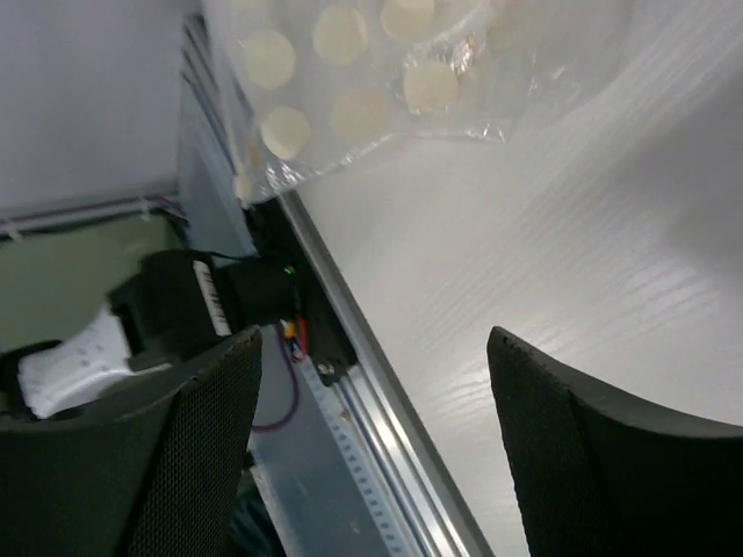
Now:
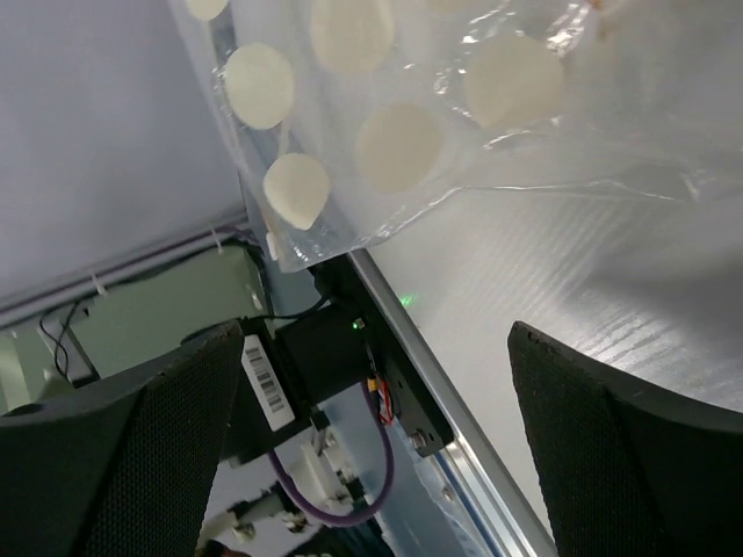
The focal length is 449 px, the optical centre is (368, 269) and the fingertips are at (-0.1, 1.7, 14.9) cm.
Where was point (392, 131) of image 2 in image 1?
[357, 106]
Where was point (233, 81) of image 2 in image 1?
[251, 52]
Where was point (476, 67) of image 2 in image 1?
[411, 73]
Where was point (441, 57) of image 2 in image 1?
[392, 63]
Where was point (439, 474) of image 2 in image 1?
[339, 399]
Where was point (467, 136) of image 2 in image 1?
[402, 114]
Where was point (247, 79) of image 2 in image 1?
[262, 53]
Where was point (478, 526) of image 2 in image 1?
[369, 443]
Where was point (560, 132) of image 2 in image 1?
[453, 113]
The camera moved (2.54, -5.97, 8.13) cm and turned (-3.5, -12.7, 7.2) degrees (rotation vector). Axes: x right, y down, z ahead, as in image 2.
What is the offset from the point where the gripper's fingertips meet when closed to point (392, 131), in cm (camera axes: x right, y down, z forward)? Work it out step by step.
Same point in image 1: (357, 106)
Lens distortion: small
Without the rotation = (357, 106) rotated by (3.5, 12.7, -7.2) degrees = (435, 68)
Parallax in y = 68 - 131 = -63 px
Pixels from centre = 68 - 269 = -201 px
Depth = (focal length * move down - pixels from centre * move ahead) / parallax = (449 * (-5.97) - (-201) * 8.13) / (-63) = (-2680.53 - (-1634.13)) / (-63) = -1046.4 / (-63) = 16.6 cm
Right of the camera = (x - centre x) * depth / focal length = (392 - 368) * 16.6 / 449 = 0.9 cm
Down from the camera = (y - centre y) * depth / focal length = (131 - 269) * 16.6 / 449 = -5.1 cm
From the fingertips = (right, down, depth) - fingertips = (0.9, -5.1, 16.6) - (-0.1, 1.7, 14.9) = (1.0, -6.8, 1.7) cm
Between the fingers? no
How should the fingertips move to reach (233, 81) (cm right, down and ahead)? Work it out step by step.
Same point in image 1: (251, 52)
Lens distortion: small
Without the rotation = (251, 52) rotated by (3.5, 12.7, -7.2) degrees = (323, 37)
Parallax in x = 323 - 233 = 90 px
Pixels from centre = 323 - 368 = -45 px
Depth = (focal length * move right - pixels from centre * move ahead) / parallax = (449 * 2.54 - (-45) * 8.13) / 90 = (1140.46 - (-365.85)) / 90 = 1506.31 / 90 = 16.7 cm
Right of the camera = (x - centre x) * depth / focal length = (233 - 368) * 16.7 / 449 = -5.0 cm
Down from the camera = (y - centre y) * depth / focal length = (81 - 269) * 16.7 / 449 = -7.0 cm
From the fingertips = (right, down, depth) - fingertips = (-5.0, -7.0, 16.7) - (-0.1, 1.7, 14.9) = (-4.9, -8.7, 1.8) cm
Between the fingers? no
